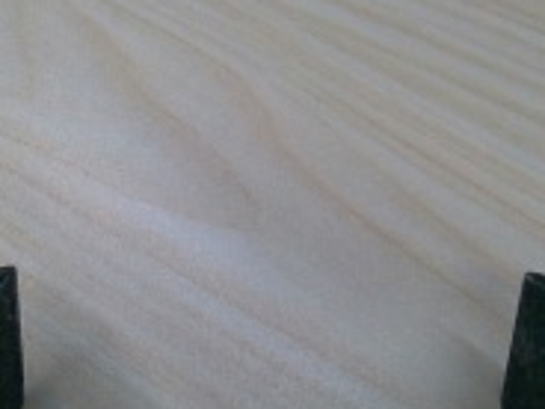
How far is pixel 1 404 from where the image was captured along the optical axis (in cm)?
8.1

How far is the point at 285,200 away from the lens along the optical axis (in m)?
0.126

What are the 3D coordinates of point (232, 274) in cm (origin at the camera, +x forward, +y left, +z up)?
(11.6, 0.7, -1.3)

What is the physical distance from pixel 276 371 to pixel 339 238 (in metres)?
0.029

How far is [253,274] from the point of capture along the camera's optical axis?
0.117m

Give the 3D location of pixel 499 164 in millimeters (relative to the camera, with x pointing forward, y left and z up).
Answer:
(136, -45, 8)

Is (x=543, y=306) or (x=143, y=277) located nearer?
(x=543, y=306)

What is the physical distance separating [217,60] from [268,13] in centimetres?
1.9

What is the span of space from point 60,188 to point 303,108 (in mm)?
53

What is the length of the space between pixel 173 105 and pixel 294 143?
0.027m

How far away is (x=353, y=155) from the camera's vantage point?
0.438 feet

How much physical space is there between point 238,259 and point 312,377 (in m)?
0.025

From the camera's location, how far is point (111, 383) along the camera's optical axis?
0.339 feet

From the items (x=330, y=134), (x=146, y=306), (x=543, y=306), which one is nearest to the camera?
(x=543, y=306)

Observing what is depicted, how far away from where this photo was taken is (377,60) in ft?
0.486

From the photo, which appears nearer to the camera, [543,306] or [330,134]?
[543,306]

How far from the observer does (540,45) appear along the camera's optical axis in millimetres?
155

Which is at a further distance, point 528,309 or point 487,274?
point 487,274

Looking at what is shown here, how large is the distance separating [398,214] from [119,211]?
5.3 centimetres

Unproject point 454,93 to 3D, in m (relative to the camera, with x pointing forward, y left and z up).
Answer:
(0.145, -0.038, 0.023)

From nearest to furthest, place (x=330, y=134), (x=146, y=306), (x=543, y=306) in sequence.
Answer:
(x=543, y=306) → (x=146, y=306) → (x=330, y=134)

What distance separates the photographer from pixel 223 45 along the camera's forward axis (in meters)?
0.147

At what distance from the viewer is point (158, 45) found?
145 mm
